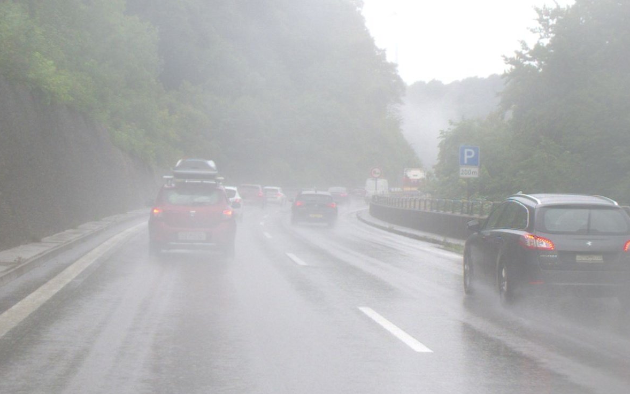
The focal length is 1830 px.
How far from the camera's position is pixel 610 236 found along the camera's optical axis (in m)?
21.6

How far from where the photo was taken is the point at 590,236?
21.5 metres

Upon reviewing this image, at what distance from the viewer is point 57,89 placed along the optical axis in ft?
163

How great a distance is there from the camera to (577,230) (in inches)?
846

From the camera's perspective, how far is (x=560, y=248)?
21682 mm

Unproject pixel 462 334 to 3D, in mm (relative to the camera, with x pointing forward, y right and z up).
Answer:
(54364, 4366, -4035)

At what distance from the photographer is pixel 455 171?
179 feet

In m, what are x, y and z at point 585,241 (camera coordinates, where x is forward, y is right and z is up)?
(21.57, 3.16, -0.53)

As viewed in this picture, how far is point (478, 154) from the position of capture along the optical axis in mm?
54426

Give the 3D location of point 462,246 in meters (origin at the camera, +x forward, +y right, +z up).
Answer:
(49.72, 4.00, -1.32)

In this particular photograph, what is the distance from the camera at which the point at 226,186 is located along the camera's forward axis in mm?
35207

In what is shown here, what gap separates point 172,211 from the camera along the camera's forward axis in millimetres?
34796
